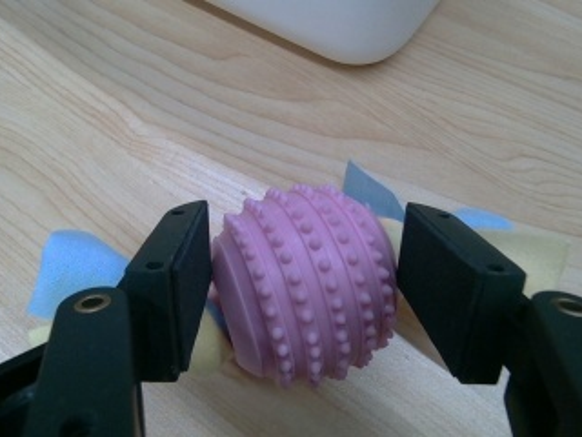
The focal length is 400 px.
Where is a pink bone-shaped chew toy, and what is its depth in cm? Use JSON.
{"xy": [302, 250], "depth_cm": 9.3}
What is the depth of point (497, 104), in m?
0.206
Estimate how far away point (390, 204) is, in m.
0.135
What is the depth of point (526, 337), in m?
0.068
